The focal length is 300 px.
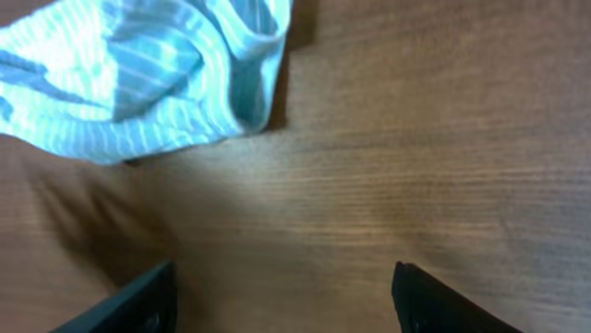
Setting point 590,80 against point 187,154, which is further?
point 187,154

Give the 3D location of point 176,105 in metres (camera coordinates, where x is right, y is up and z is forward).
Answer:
(-0.066, 0.034, 0.171)

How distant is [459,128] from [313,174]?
0.073 m

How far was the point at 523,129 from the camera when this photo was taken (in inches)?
4.83

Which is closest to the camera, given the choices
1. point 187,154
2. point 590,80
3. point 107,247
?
point 590,80

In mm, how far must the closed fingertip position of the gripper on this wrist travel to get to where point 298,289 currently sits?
93

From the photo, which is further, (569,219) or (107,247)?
(107,247)

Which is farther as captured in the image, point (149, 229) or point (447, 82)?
point (149, 229)

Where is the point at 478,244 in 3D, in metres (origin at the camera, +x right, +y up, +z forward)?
(0.085, -0.036, 0.136)

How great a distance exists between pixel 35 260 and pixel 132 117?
0.224 metres

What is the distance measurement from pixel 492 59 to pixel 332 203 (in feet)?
0.317

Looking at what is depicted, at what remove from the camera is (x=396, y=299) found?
3.70 inches

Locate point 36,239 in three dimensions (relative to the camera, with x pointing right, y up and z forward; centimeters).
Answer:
(-24.8, -7.1, 28.7)

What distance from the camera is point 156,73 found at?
168 mm

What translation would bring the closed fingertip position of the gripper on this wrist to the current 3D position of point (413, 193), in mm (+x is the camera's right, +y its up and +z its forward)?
(58, 21, 49)

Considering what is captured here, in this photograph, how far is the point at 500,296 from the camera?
5.37 inches

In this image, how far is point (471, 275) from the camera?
14.0 centimetres

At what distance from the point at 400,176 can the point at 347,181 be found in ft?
0.086

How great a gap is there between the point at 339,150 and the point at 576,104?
0.096m

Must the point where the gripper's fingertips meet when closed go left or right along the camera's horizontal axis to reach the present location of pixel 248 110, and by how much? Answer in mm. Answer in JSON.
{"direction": "left", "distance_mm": 23}

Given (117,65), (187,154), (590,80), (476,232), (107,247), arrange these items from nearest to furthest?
(590,80)
(476,232)
(117,65)
(187,154)
(107,247)

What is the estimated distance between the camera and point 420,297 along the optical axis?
77mm

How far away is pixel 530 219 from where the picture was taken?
127 millimetres

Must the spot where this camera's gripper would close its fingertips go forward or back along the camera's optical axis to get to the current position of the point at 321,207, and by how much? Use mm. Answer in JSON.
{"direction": "forward", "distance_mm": 69}

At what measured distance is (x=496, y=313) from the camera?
5.44 inches

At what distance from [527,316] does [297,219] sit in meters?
0.116

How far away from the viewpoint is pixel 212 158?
0.188 meters
